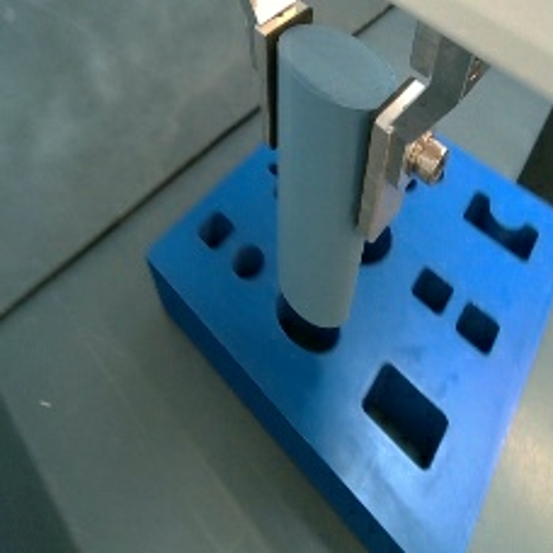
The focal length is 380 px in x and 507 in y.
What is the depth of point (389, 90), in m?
0.123
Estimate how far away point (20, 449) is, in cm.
24.2
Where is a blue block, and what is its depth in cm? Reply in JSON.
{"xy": [401, 428], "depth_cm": 25.1}
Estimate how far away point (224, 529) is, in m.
0.225
